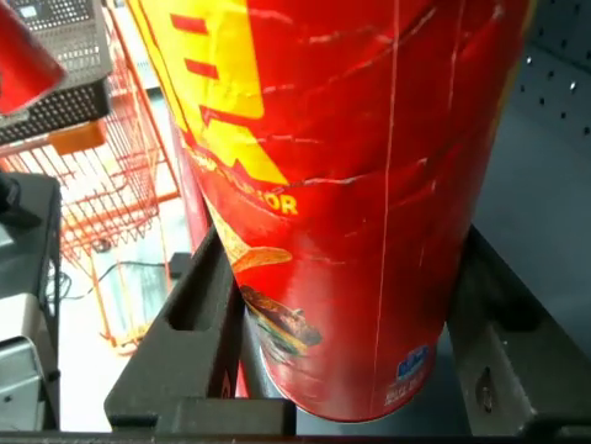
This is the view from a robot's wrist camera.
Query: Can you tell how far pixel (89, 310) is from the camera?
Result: 131.8 cm.
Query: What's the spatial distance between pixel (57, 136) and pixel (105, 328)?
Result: 74.4 cm.
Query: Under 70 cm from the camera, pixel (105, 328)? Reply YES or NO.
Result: NO.
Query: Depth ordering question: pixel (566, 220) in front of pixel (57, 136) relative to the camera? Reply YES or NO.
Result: YES.
